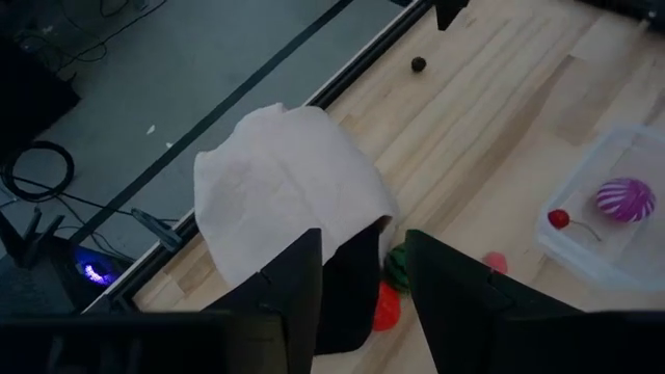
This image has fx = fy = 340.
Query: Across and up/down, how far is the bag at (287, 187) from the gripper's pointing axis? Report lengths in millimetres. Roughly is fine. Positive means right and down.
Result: [-51, 39]
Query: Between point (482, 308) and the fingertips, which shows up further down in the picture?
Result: point (482, 308)
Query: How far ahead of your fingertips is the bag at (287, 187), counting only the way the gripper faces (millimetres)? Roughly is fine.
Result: 171
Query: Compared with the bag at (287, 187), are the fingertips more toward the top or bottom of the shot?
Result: bottom
